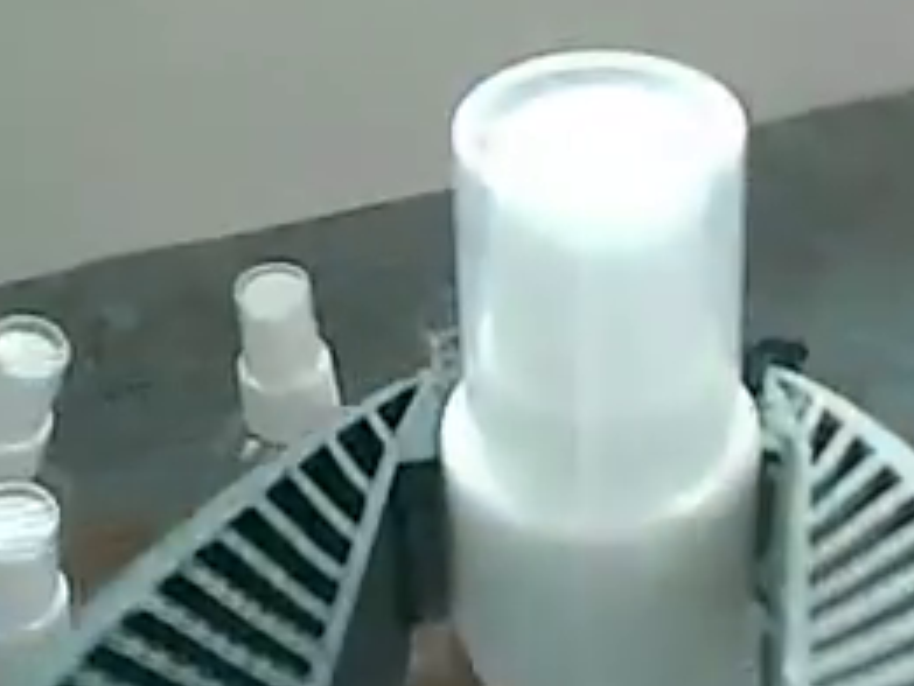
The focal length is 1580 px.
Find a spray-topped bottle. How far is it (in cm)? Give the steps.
Location: (285, 372)
Edge pixels: (235, 366), (332, 357)
Apparent span = sqrt((332 - 235)**2 + (366 - 357)**2) = 97 px
Real span ~ 2.3 cm
Distance = focal length * real span / apparent span = 1580 * 2.3 / 97 = 37.5 cm
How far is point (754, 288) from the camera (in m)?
0.605
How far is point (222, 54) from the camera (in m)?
0.552
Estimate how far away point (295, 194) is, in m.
0.602
